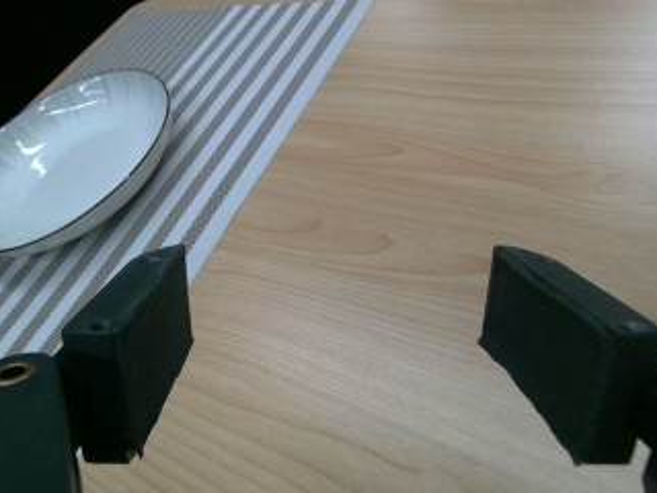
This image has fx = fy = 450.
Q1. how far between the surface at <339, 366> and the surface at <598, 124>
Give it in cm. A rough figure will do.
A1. 18 cm

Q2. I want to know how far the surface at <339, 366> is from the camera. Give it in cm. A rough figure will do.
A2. 20 cm

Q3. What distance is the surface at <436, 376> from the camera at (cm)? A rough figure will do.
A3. 19 cm

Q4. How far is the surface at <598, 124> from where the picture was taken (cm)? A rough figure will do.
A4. 24 cm

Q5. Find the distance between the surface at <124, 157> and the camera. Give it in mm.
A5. 334 mm

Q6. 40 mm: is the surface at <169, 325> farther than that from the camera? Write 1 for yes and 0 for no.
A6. 1

